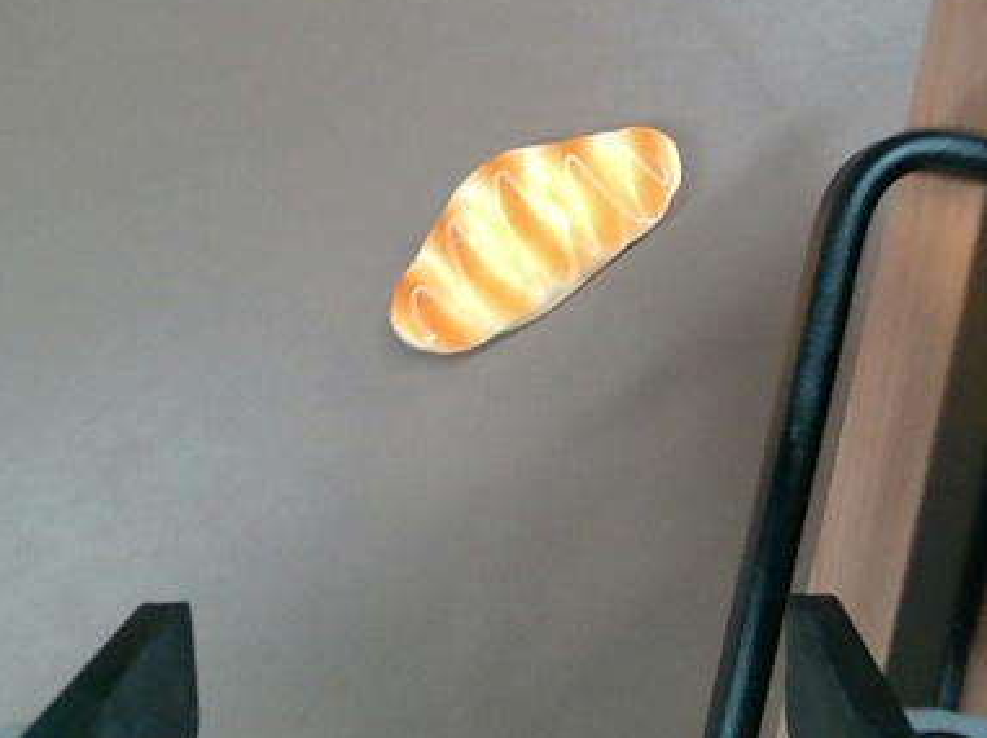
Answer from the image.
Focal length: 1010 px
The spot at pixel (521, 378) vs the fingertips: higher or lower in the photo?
The spot at pixel (521, 378) is higher in the photo.
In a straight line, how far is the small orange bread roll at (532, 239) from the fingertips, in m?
Close to 0.228 m.
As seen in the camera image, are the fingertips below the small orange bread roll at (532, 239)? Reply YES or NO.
YES.
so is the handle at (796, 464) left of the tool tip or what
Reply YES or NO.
NO.
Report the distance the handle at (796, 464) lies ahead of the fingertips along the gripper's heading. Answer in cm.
Around 1.8 cm forward.
